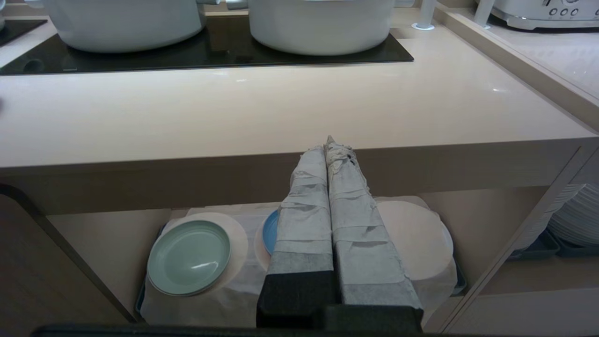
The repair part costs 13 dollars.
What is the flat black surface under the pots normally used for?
Cooking food
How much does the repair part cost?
The repair part costs 13 dollars.
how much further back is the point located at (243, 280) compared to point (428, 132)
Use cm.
28.6 cm
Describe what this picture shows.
A gripper with tape-wrapped fingers points toward a kitchen counter with pots on a black cooktop, above an open space holding plates.
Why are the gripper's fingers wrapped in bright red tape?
The wrapping on the gripper's fingers is light grey, not bright red.
